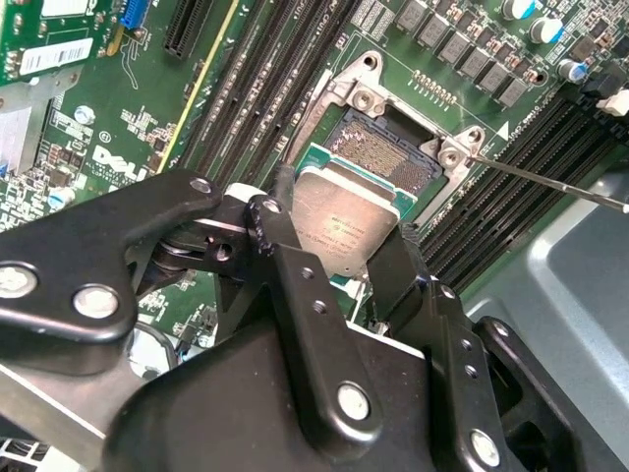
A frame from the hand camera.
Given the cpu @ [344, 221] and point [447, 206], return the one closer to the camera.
The cpu @ [344, 221].
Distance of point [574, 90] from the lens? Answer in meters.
0.151 m.
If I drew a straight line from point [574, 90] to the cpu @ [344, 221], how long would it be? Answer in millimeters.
104 mm.
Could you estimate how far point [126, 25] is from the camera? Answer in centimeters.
14.0 cm.
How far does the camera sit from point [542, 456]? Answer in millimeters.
89 mm.
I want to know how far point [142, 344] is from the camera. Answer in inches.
10.2 in.
